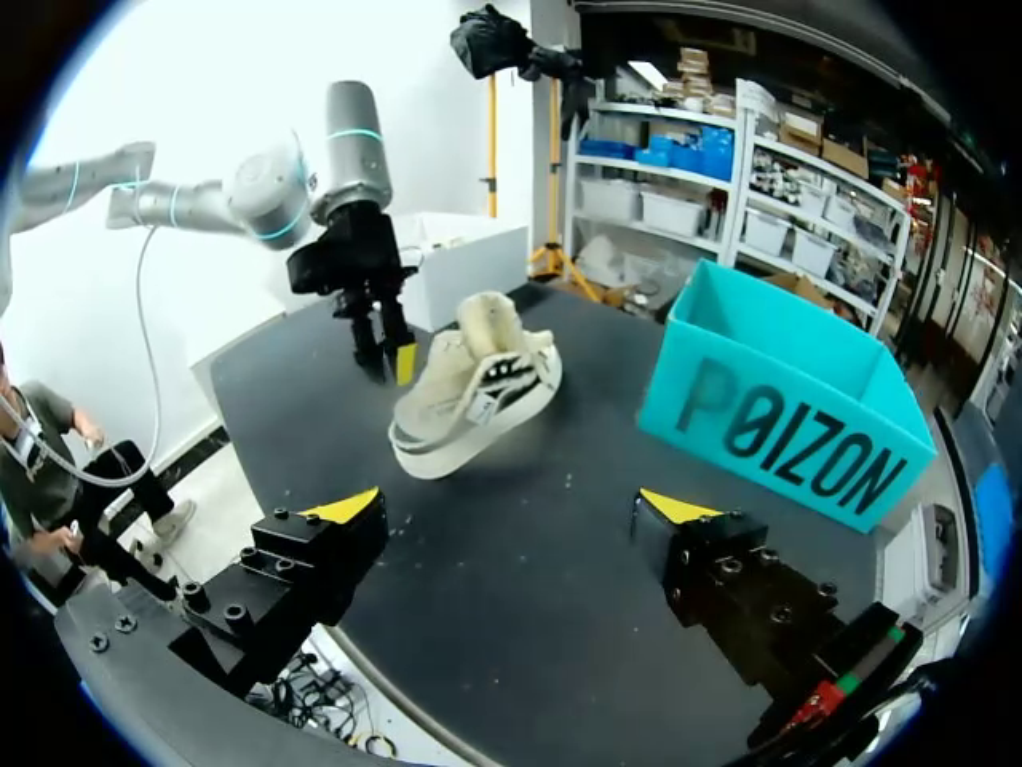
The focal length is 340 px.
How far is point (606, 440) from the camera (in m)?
0.388
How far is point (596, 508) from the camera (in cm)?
31.4
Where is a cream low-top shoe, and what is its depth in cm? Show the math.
Pixel: (470, 393)
Endpoints: (407, 473), (524, 329)
Apparent span = sqrt((524 - 407)^2 + (473 - 329)^2) = 186 px
Real span: about 20.6 cm
Distance from the camera = focal length * real span / apparent span = 340 * 20.6 / 186 = 37.7 cm
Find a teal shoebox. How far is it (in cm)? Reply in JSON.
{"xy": [784, 416], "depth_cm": 26.2}
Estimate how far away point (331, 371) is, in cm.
49.7
